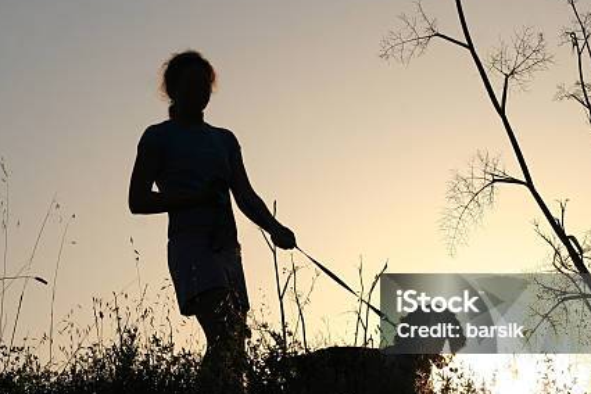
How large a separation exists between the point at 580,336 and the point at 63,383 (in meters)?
4.22

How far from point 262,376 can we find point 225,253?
0.71m

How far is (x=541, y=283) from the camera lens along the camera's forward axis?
27.7 feet

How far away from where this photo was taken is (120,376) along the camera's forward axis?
546 centimetres

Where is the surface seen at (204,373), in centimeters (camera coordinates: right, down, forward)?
(-44, 85, 540)

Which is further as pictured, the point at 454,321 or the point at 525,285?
the point at 525,285

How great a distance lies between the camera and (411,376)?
222 inches

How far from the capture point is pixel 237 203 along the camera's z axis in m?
6.28

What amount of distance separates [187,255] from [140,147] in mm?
667

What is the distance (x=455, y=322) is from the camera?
719cm

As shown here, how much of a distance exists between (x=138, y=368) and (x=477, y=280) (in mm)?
4385

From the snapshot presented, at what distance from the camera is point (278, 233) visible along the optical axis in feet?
19.9

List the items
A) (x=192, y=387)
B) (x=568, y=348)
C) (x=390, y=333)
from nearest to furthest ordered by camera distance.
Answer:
(x=192, y=387)
(x=390, y=333)
(x=568, y=348)

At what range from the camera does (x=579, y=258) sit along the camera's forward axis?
775cm

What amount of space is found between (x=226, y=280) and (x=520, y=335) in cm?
307

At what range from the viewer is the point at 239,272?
235 inches

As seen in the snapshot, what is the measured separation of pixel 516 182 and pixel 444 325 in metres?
1.28

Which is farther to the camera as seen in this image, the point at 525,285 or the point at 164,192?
the point at 525,285

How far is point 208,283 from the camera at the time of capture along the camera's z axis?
18.9 ft

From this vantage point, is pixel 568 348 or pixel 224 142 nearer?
pixel 224 142

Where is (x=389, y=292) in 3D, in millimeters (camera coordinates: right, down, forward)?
(655, 665, 7824)

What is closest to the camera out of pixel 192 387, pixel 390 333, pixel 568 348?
pixel 192 387

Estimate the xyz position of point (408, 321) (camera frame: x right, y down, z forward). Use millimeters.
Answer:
(703, 772, 6954)
